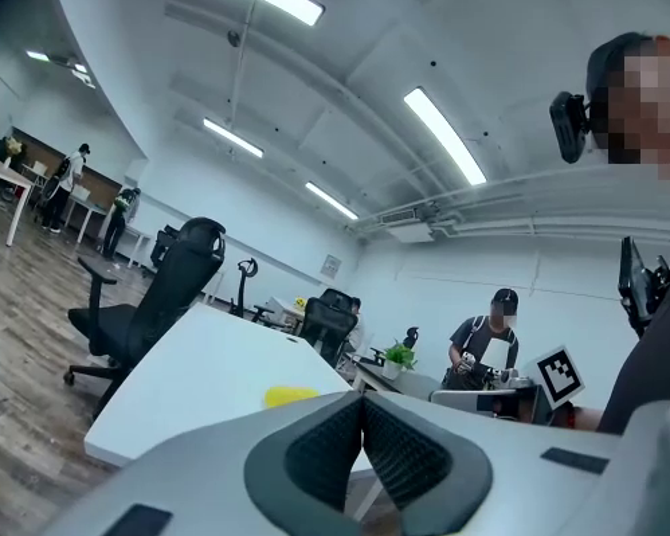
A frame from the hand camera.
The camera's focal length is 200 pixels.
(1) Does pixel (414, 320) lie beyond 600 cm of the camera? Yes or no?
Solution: No.
